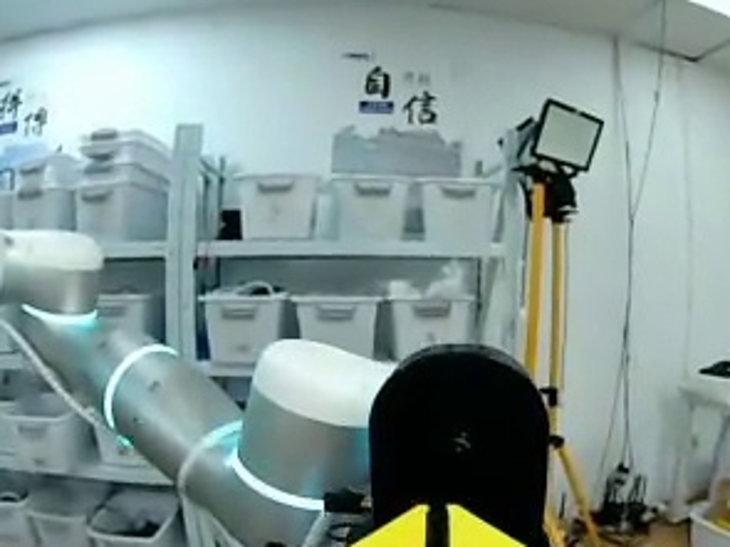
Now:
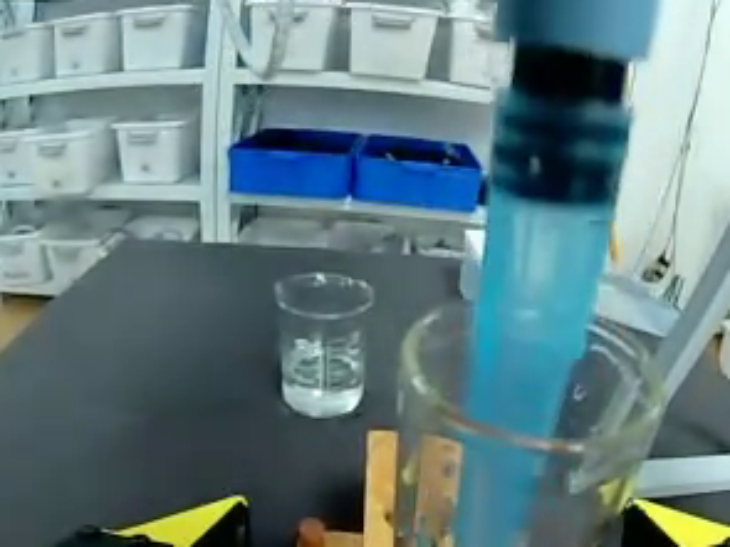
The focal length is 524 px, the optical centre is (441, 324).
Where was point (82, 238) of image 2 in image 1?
[68, 513]
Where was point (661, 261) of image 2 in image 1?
[621, 469]
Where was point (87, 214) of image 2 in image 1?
[69, 484]
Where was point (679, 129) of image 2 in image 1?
[617, 344]
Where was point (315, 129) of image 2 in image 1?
hidden
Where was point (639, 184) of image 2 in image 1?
[587, 404]
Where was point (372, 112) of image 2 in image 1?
hidden
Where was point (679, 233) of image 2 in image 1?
[632, 437]
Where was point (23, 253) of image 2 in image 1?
[11, 519]
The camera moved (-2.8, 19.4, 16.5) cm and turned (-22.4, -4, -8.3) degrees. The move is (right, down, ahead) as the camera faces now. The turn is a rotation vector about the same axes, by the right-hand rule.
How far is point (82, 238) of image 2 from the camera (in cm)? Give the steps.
In image 1: (68, 513)
Lens distortion: too large to triangulate
Depth by eye ≈ 163.1 cm
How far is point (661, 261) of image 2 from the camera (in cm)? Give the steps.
In image 1: (621, 469)
Lens distortion: too large to triangulate
Depth by eye ≈ 243.1 cm
